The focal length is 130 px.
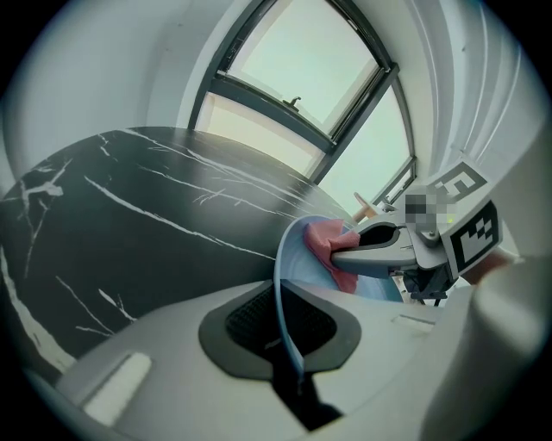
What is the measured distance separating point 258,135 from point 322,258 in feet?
2.547

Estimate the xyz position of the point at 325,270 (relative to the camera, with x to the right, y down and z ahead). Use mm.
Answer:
(65, 70, 155)

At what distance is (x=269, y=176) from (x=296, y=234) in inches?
7.83

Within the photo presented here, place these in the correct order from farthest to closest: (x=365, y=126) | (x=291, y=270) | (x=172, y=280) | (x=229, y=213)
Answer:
(x=365, y=126) > (x=229, y=213) > (x=291, y=270) > (x=172, y=280)

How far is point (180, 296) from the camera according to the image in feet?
0.238

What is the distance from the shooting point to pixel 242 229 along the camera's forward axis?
14.9 centimetres

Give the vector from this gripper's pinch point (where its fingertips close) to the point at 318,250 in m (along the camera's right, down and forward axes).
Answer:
(0.047, -0.012, 0.047)

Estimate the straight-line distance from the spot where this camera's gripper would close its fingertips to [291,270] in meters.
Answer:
0.028

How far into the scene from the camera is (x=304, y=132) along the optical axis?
28.35 inches

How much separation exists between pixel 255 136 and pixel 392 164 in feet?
6.237

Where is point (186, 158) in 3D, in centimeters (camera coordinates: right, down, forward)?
(-15.7, -10.6, 19.3)

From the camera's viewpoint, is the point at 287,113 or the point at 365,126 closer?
the point at 287,113

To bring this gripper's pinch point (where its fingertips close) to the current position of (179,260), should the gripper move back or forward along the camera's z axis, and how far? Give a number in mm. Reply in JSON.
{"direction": "back", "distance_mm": 20}

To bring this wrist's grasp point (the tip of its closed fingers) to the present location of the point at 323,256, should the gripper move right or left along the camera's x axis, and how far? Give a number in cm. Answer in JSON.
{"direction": "right", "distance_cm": 5.3}

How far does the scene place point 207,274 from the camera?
0.095 metres

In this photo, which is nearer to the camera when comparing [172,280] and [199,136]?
[172,280]

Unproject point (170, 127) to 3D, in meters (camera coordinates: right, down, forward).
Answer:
(-0.289, -0.250, 0.257)

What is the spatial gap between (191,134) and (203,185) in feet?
0.791

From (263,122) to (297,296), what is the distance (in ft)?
2.692

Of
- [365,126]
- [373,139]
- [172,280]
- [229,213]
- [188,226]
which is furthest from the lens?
[373,139]

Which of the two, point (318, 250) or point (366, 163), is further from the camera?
point (366, 163)

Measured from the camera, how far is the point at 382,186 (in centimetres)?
172.3

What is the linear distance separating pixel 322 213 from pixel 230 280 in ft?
0.862

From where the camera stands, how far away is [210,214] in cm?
14.0

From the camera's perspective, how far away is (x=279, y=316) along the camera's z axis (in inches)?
3.48

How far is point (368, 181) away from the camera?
1443mm

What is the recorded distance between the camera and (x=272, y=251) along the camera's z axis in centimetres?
14.8
